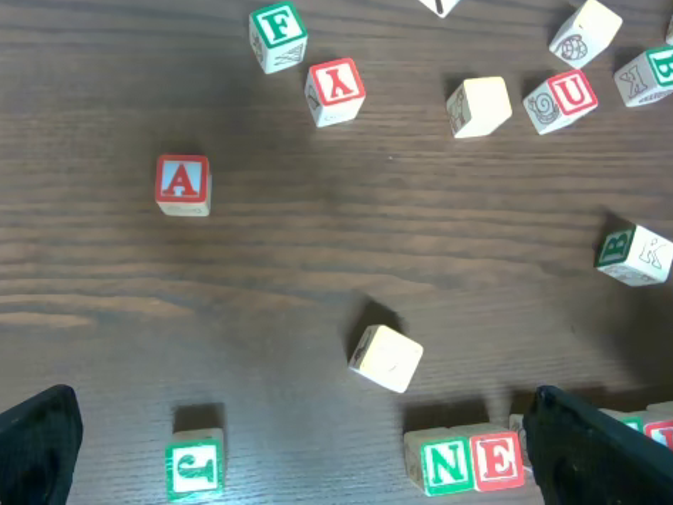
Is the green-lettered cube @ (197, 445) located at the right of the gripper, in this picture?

no

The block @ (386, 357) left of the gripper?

no

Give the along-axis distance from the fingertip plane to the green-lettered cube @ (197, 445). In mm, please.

106 mm

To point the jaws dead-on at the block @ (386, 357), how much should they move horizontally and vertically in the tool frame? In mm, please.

right: 51 mm, then down: 103 mm

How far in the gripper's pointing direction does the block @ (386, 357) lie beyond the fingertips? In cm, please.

14.4 cm

